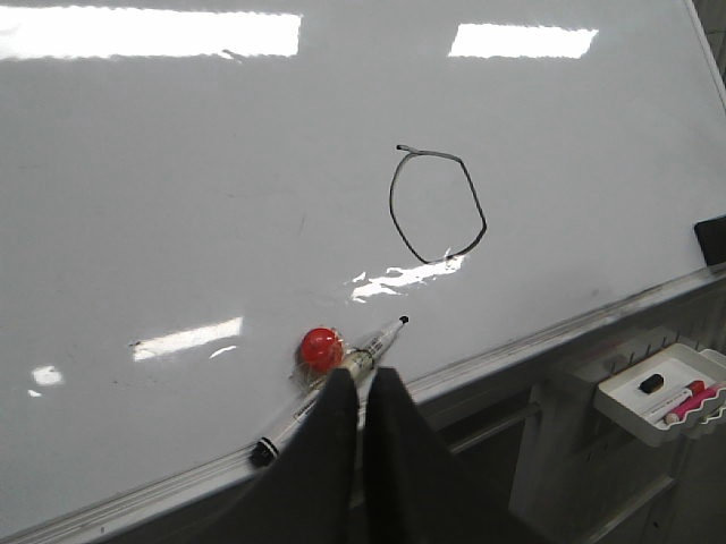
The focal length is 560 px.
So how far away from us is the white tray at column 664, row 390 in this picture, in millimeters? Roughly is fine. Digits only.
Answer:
688
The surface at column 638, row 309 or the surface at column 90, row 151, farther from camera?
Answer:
surface at column 638, row 309
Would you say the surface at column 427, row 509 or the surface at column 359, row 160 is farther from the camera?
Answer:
surface at column 359, row 160
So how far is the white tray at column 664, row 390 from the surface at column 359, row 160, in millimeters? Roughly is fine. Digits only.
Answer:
513
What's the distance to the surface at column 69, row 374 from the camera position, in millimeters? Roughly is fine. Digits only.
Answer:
294
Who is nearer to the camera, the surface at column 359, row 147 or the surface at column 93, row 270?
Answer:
surface at column 93, row 270
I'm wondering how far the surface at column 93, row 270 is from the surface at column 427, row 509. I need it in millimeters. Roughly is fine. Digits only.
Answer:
291
